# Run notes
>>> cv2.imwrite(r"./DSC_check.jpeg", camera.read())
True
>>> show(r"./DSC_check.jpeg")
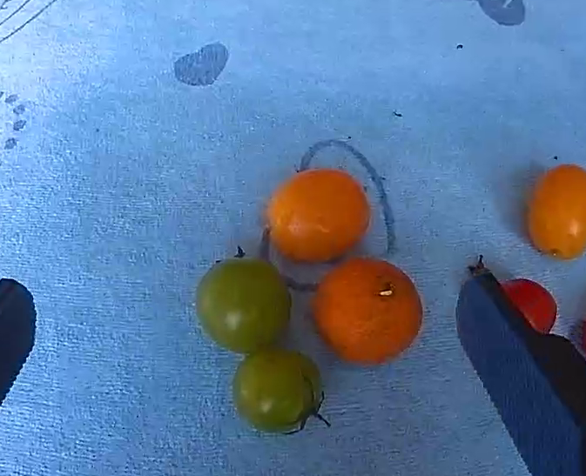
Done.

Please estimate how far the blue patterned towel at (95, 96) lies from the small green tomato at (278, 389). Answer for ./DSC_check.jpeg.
About 19.1 centimeters apart.
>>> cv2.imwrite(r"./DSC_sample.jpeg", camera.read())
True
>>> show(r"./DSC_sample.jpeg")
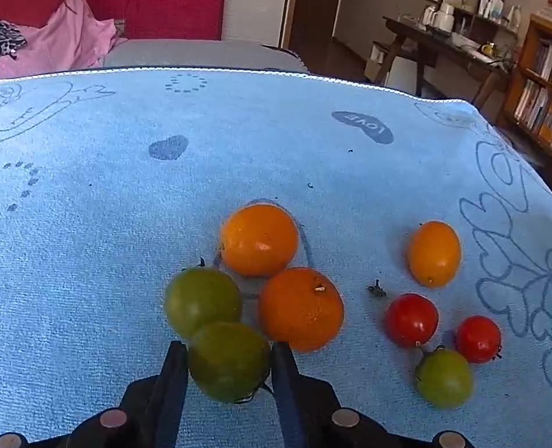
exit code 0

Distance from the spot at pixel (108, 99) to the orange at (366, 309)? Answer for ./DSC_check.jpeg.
My estimate is 18.1 centimeters.
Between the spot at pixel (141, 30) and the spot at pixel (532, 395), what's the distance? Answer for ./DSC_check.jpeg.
I get 30.2 centimeters.
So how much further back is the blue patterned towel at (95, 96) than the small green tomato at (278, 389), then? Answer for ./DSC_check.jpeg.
It's 10.1 centimeters farther away.
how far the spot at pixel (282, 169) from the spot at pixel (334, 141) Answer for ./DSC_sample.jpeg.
Straight line: 8.1 centimeters.
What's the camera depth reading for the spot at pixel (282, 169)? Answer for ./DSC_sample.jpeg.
Depth: 27.3 centimeters.
